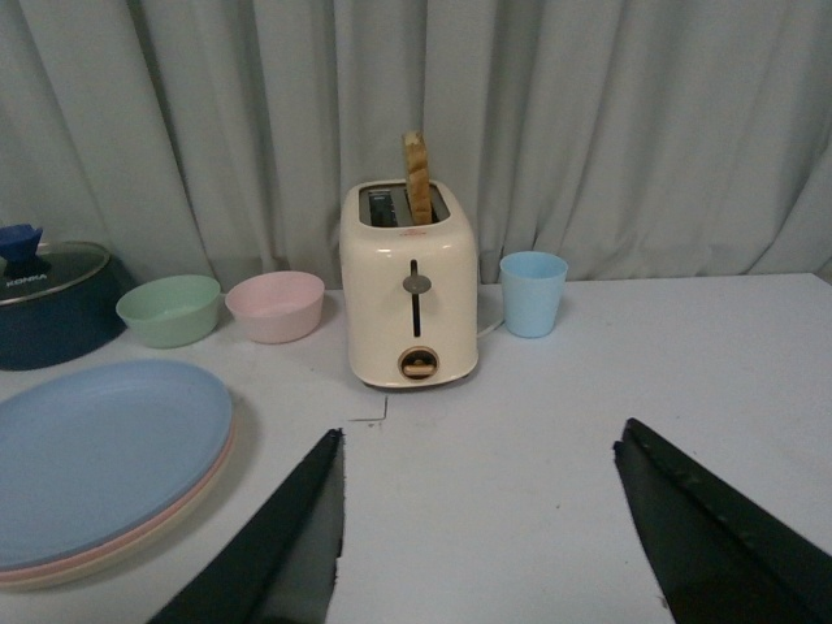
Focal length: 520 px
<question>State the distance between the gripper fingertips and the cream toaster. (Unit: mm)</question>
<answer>approximately 360 mm</answer>
